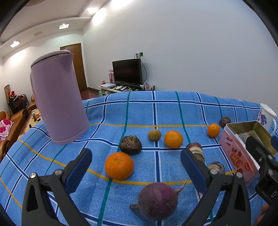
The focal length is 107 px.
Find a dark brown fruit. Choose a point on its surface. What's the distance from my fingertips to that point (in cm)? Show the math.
Where the fingertips would meet: at (135, 146), depth ~ 13.1 cm
Dark brown fruit: at (130, 145), depth ~ 19.8 cm
Ahead = object depth - fingertip depth = 19.8 - 13.1 = 6.7 cm
Right of the fingertips ~ -1.0 cm
Down from the fingertips ~ 1.4 cm
Straight-line distance = sqrt(ahead**2 + right**2 + down**2) = sqrt(6.7**2 + (-1.0)**2 + 1.4**2) = 6.9 cm
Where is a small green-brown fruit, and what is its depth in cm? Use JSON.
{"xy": [154, 134], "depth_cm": 23.0}
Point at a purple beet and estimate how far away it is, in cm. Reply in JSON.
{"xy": [157, 201], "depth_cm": 8.6}
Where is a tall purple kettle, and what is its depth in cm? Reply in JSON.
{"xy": [57, 106], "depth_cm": 19.7}
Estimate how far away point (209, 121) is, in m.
0.27
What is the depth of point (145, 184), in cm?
14.6
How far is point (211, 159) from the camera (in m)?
0.17
